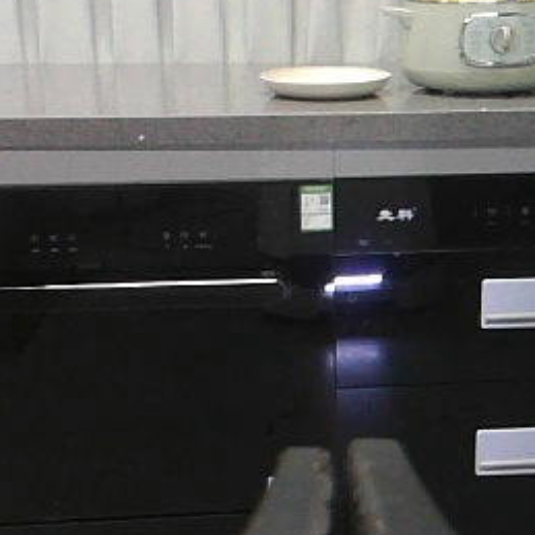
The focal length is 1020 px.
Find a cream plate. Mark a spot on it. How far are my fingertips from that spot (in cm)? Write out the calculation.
Where the fingertips would meet: pixel (338, 508), depth: about 12.0 cm
Cream plate: pixel (298, 81), depth: about 155.1 cm
Ahead = object depth - fingertip depth = 155.1 - 12.0 = 143.1 cm
Right of the fingertips: about -5.7 cm
Down from the fingertips: about -29.2 cm
Total distance = sqrt(ahead^2 + right^2 + down^2) = sqrt(143.1^2 + (-5.7)^2 + (-29.2)^2) = 146.2 cm
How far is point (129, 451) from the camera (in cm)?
147.1
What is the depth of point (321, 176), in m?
1.380
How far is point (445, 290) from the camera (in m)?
1.446
